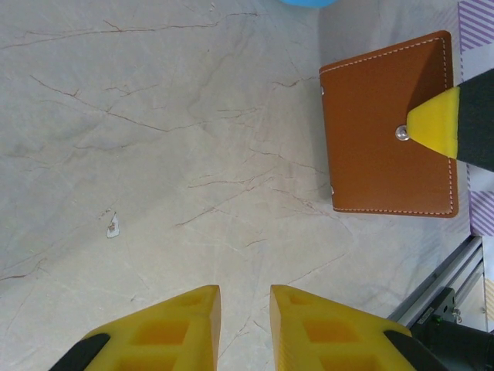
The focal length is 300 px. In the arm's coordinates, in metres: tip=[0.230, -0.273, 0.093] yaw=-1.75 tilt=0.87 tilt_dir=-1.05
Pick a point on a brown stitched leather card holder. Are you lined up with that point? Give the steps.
Brown stitched leather card holder: at (381, 174)
Where the gripper would land, going straight down: (141, 266)
Gap right in the image ≈ 0.138 m
Gap up in the image ≈ 0.048 m
Image right, in the arm's axes = (cos(yaw), sin(yaw)) = (cos(-1.75), sin(-1.75)) = (-0.178, -0.984)
Image up, in the arm's axes = (-sin(yaw), cos(yaw)) = (0.984, -0.178)
Move = gap right × image right + gap up × image up = 0.138 × (-0.178, -0.984) + 0.048 × (0.984, -0.178) = (0.023, -0.144) m
Target = tip + move = (0.230, -0.273) + (0.023, -0.144) = (0.253, -0.417) m
Distance to move = √(0.023² + (-0.144)²) = 0.146 m
Lined up (within 0.02 m)? 0.146 ≥ 0.02, so no
